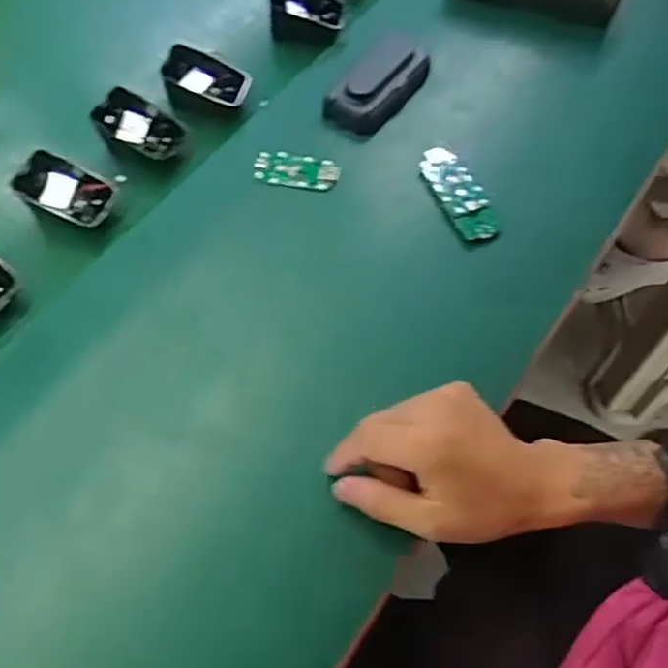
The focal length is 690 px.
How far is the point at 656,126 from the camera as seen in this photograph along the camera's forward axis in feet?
2.450

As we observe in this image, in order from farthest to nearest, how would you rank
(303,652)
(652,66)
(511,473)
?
1. (652,66)
2. (303,652)
3. (511,473)

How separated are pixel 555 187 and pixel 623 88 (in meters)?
0.116

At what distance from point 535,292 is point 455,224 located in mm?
315

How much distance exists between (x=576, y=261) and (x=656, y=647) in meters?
0.443

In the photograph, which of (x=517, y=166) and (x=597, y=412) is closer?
(x=517, y=166)

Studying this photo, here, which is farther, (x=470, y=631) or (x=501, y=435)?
(x=470, y=631)

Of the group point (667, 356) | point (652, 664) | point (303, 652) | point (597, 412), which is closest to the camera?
point (652, 664)

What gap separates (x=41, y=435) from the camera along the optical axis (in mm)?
485

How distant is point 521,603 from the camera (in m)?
0.541

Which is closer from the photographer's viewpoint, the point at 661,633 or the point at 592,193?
the point at 661,633

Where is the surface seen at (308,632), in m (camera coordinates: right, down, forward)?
(-0.020, 0.231, 0.535)

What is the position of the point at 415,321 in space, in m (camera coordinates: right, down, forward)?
(0.076, -0.011, 0.643)

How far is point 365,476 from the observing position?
0.406 m

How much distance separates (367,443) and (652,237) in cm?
92.4

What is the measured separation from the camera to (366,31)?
0.645 m

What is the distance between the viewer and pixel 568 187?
2.472ft

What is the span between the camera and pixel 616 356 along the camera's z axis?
3.822 feet

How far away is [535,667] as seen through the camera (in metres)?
0.532

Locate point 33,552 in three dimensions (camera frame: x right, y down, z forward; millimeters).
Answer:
(-213, 155, 484)

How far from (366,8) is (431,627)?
0.562 meters

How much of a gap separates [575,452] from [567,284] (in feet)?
1.444

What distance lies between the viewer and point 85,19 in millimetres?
930
